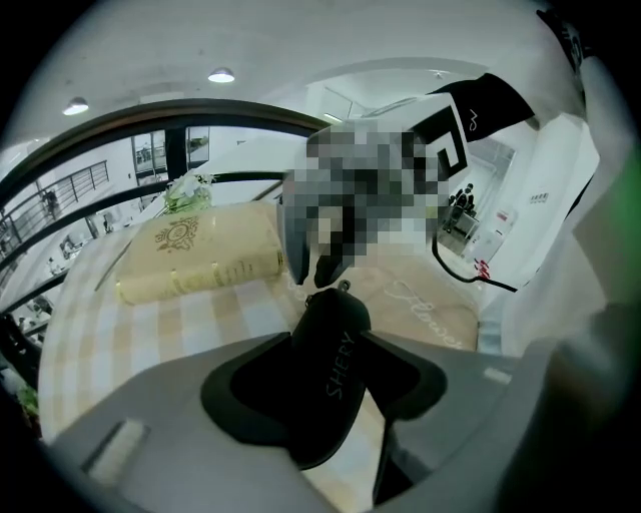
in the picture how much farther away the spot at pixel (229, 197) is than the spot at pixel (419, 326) 1434 mm
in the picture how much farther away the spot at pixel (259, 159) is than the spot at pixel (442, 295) 1370 mm
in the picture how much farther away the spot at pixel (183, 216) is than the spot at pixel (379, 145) 117 mm
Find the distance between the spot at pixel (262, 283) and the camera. 191 mm
